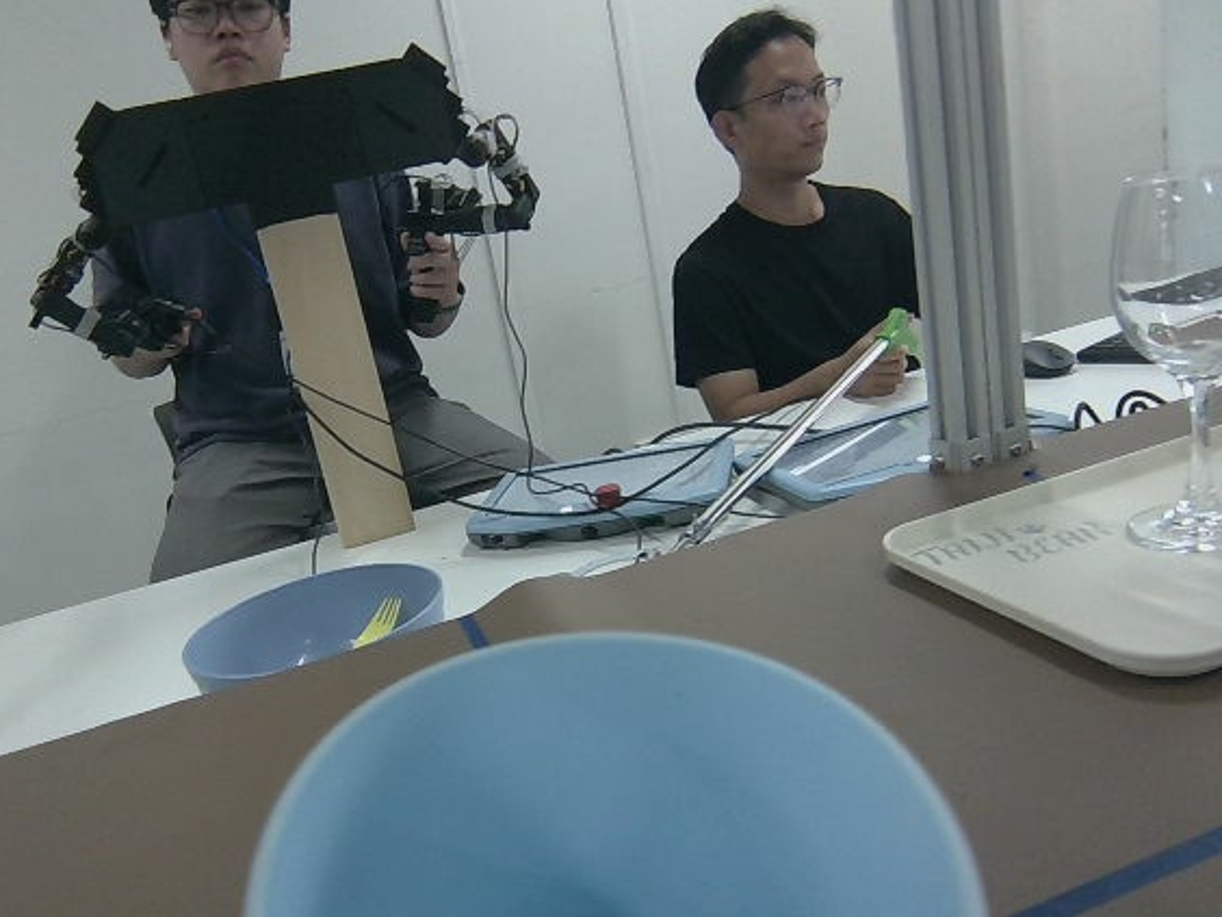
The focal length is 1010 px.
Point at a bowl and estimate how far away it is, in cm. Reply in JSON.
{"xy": [304, 621], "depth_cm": 82.9}
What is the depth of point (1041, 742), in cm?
41.0
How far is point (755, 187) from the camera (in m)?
1.718
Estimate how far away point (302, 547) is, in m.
1.305
